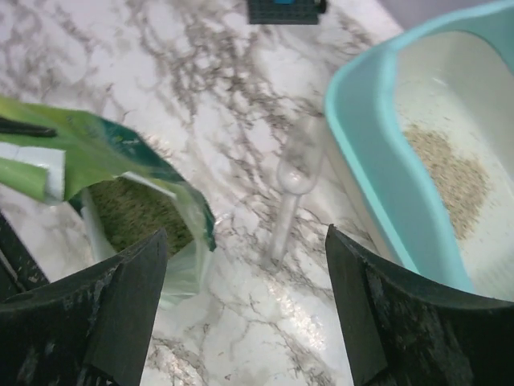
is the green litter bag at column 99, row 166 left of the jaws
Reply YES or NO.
YES
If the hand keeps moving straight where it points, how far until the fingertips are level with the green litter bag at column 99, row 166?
The approach depth from the fingertips to the green litter bag at column 99, row 166 is about 62 millimeters.
